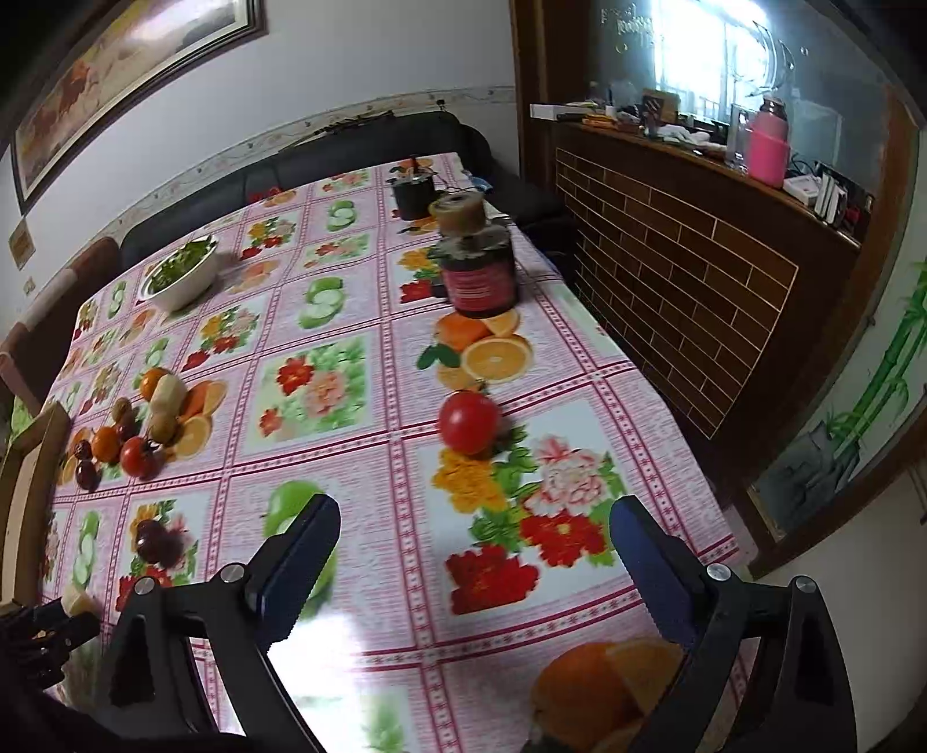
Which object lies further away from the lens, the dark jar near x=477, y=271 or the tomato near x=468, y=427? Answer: the dark jar
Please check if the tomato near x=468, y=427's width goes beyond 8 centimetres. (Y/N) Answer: N
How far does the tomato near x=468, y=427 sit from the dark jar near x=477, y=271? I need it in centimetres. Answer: about 11.8 centimetres
